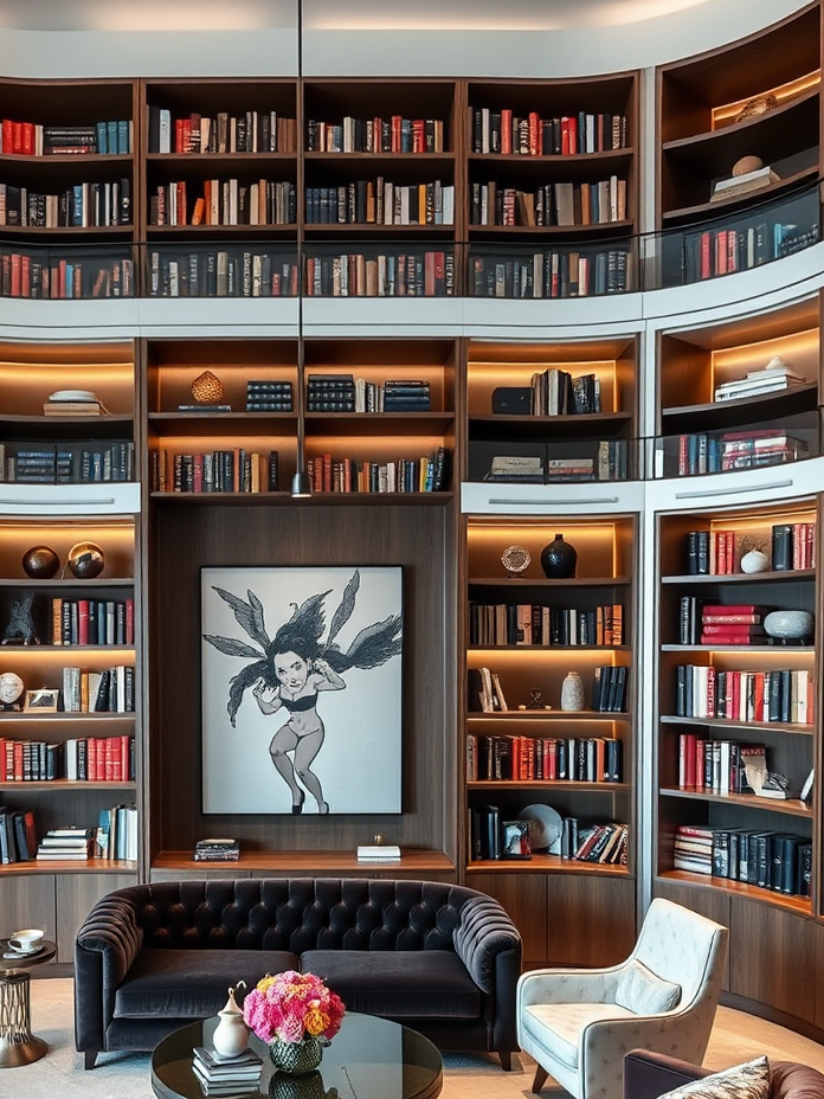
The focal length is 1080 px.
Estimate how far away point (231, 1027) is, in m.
4.00
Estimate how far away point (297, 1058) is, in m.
3.97
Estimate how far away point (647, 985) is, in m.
4.65
